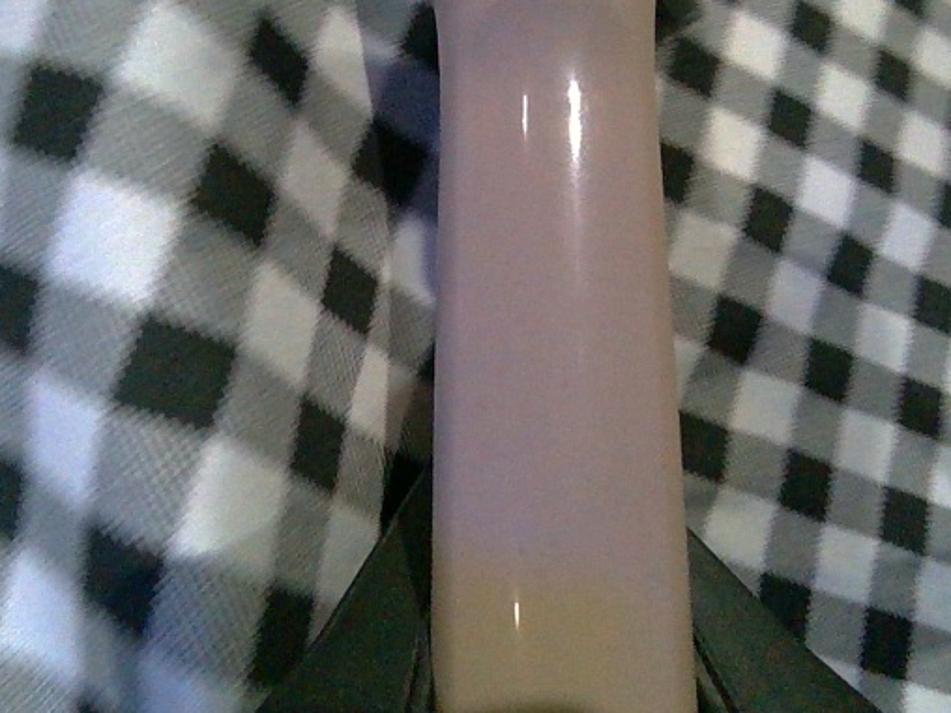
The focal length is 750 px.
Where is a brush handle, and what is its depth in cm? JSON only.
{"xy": [560, 545], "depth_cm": 6.6}
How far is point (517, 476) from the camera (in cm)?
6.8
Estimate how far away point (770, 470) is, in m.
0.128
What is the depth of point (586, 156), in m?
0.075
